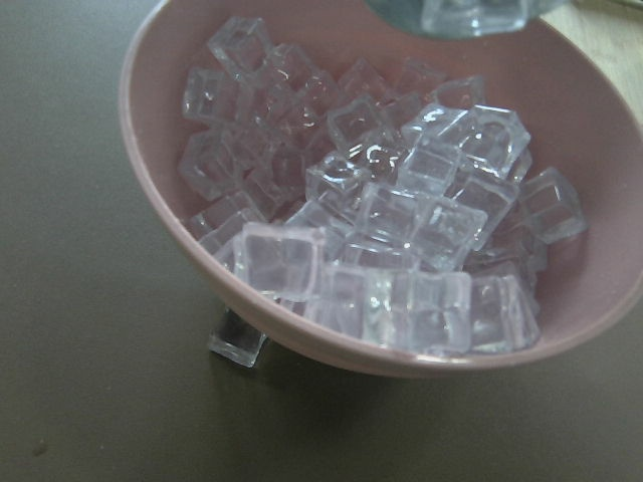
distance from camera to the surface at <170, 15> = 16.0 cm
measured depth of the surface at <212, 183> = 18.4 cm
the surface at <166, 104> depth value = 16.6 cm
the surface at <536, 291> z distance from camera = 18.6 cm
estimated depth of the surface at <398, 47> = 23.0 cm
the surface at <276, 193>-the surface at <240, 293> closer to camera = the surface at <240, 293>
the surface at <276, 193> to the surface at <536, 291> straight line = 11.4 cm
